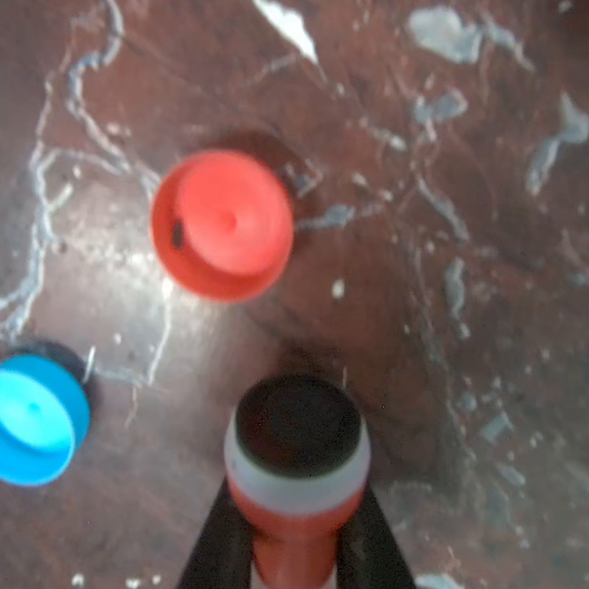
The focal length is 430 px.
width of the loose red cap @ (222, 224) (cm) = 3
the loose red cap @ (222, 224) camera range (cm) = 8
estimated 3D distance, the loose red cap @ (222, 224) to the red stamp @ (296, 467) (cm) = 4
depth reading for the red stamp @ (296, 467) (cm) = 7
